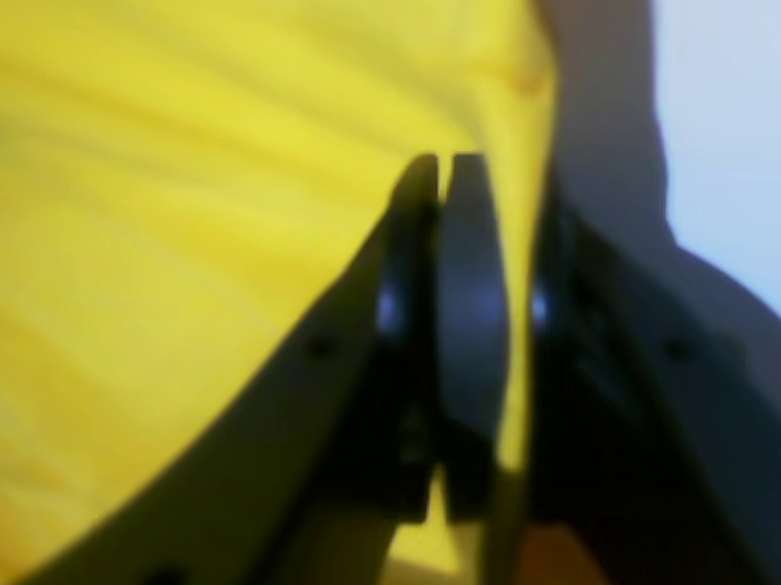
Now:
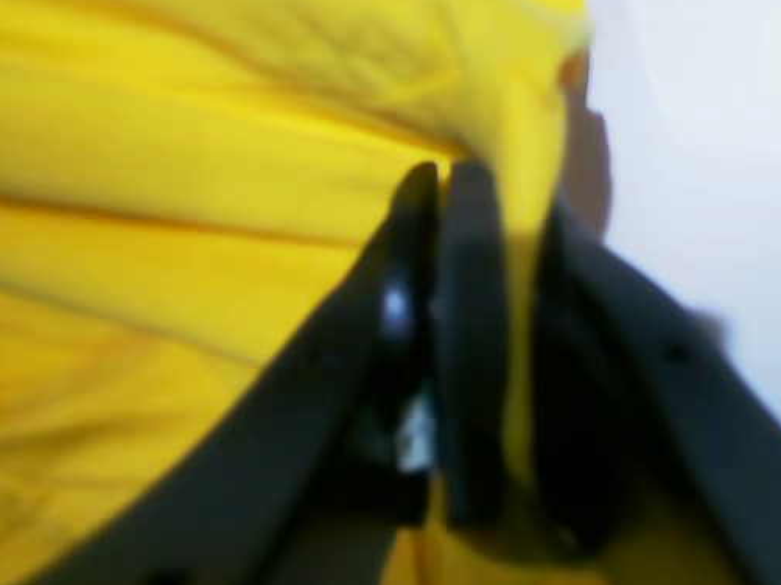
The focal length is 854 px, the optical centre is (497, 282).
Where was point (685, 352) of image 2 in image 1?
on the gripper
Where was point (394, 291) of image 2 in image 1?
on the gripper
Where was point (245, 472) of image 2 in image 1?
on the gripper
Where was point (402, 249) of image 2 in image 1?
on the gripper
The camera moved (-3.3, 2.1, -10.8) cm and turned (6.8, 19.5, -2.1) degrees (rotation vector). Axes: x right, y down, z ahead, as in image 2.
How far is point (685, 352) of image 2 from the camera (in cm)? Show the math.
In image 1: it moves with the camera, so can't triangulate
Depth ~ 8.4 cm
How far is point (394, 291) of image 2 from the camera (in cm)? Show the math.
In image 1: it moves with the camera, so can't triangulate
Depth ~ 9.3 cm
